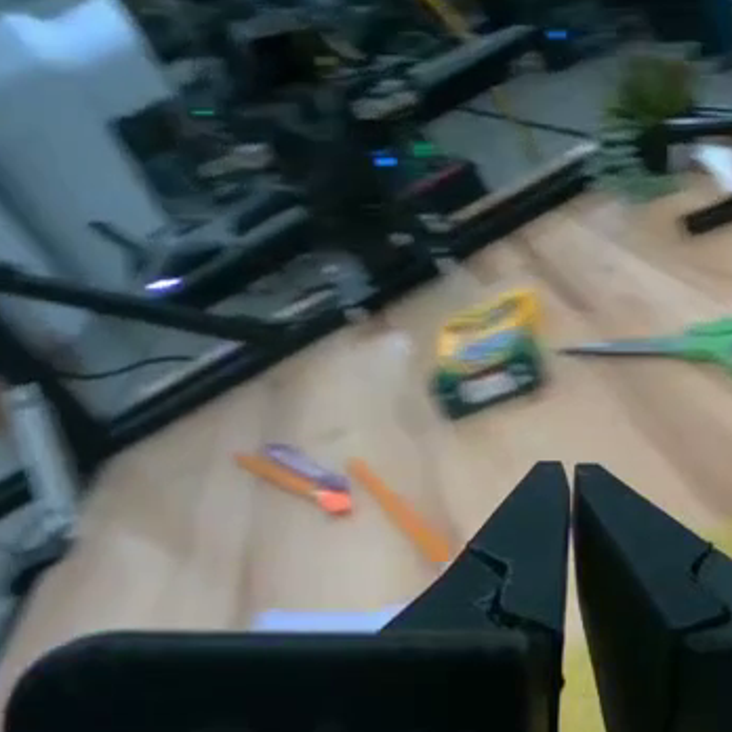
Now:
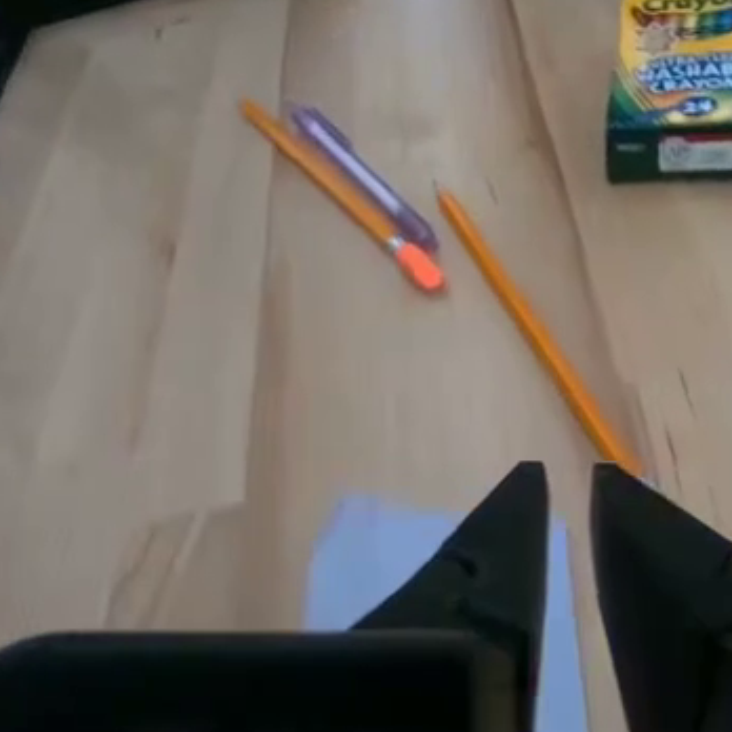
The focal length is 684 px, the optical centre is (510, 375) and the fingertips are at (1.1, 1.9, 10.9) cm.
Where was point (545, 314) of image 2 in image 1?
[409, 505]
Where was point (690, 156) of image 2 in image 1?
[485, 388]
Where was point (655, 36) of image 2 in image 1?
[463, 336]
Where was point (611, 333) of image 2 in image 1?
[446, 497]
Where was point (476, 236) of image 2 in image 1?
[370, 475]
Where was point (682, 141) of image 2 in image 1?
[476, 381]
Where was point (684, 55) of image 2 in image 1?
[478, 340]
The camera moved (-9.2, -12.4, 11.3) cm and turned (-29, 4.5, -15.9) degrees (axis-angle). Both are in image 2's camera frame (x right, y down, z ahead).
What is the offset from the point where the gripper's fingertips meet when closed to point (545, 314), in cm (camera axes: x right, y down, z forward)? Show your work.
Match in image 1: (409, 505)
Lens distortion: small
Without the rotation = (409, 505) rotated by (29, -4.5, 15.9) degrees = (364, 109)
Parallax in y = 109 − 314 = -205 px
Pixels from centre = 109 − 375 = -266 px
Depth = (focal length × move down − pixels from centre × move ahead) ÷ parallax = (684 × (-12.4) − (-266) × 11.3) ÷ (-205) = (-8481.6 − (-3005.8)) ÷ (-205) = -5475.8 ÷ (-205) = 26.7 cm
Right of the camera = (x − centre x) × depth ÷ focal length = (545 − 510) × 26.7 ÷ 684 = 1.4 cm
Down from the camera = (y − centre y) × depth ÷ focal length = (314 − 375) × 26.7 ÷ 684 = -2.4 cm
Offset = (right, down, depth) − fingertips = (1.4, -2.4, 26.7) − (1.1, 1.9, 10.9) = (0.3, -4.3, 15.8) cm
Would the fingertips close on that exact spot? no
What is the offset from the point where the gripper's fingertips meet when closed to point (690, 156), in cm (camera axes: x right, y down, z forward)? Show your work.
Match in image 1: (485, 388)
Lens distortion: small
Without the rotation = (485, 388) rotated by (29, -4.5, 15.9) degrees = (474, -1)
Parallax in x = 474 − 690 = -216 px
Pixels from centre = 474 − 510 = -36 px
Depth = (focal length × move right − pixels from centre × move ahead) ÷ parallax = (684 × (-9.2) − (-36) × 11.3) ÷ (-216) = (-6292.8 − (-406.8)) ÷ (-216) = -5886 ÷ (-216) = 27.2 cm
Right of the camera = (x − centre x) × depth ÷ focal length = (690 − 510) × 27.2 ÷ 684 = 7.2 cm
Down from the camera = (y − centre y) × depth ÷ focal length = (156 − 375) × 27.2 ÷ 684 = -8.7 cm
Offset = (right, down, depth) − fingertips = (7.2, -8.7, 27.2) − (1.1, 1.9, 10.9) = (6.1, -10.6, 16.3) cm
Would the fingertips close on that exact spot? no
